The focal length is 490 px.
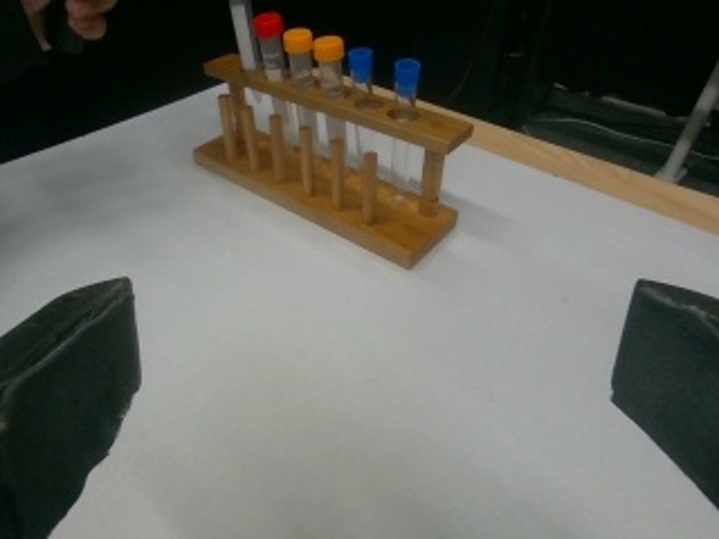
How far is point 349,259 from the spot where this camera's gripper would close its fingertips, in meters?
0.24

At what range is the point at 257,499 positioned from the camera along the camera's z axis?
0.23 meters

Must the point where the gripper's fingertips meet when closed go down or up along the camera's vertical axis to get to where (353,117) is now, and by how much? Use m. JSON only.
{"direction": "up", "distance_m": 0.114}

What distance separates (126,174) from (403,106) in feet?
0.88

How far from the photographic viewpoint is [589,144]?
5.909 feet

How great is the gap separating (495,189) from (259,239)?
20.7cm

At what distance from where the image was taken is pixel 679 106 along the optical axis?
1919 mm

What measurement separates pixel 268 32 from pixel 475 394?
29.0 centimetres

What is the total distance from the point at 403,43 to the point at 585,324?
1.45 meters

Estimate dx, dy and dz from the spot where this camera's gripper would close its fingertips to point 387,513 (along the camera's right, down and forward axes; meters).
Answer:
(0.012, 0.105, 0.112)

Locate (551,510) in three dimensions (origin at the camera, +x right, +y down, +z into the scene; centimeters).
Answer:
(8.7, 11.1, 22.9)

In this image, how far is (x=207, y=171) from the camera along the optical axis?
17.36 inches

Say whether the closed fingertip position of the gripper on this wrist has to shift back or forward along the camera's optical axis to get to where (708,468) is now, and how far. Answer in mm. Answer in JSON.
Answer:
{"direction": "back", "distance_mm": 39}

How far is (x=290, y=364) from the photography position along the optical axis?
284 mm

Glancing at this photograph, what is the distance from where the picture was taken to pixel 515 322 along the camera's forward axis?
1.035 feet

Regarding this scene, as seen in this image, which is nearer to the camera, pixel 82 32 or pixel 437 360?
pixel 437 360

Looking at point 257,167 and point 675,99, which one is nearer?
point 257,167

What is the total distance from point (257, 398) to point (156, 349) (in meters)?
0.07

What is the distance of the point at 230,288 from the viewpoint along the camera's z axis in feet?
1.08

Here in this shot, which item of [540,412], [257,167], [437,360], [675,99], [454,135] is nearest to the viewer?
[540,412]

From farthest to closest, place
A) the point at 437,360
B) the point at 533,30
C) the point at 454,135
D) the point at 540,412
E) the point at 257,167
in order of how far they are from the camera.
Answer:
the point at 533,30, the point at 257,167, the point at 454,135, the point at 437,360, the point at 540,412

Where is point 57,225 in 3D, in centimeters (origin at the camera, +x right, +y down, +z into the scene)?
(-24.4, -3.5, 37.7)

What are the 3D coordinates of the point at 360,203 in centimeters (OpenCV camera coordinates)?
(0.0, -5.2, 38.4)

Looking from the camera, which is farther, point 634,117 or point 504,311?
point 634,117

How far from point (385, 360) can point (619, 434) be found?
0.13 meters

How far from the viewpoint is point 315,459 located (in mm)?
242

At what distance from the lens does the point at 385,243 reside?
35.0cm
